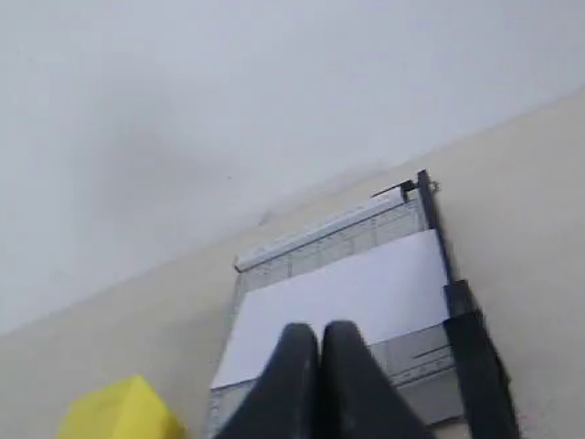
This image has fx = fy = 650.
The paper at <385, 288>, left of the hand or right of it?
Right.
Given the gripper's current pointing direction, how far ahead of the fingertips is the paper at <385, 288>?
30.3 centimetres.
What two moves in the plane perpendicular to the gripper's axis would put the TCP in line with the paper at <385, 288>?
Right 4.8 centimetres / down 14.9 centimetres.
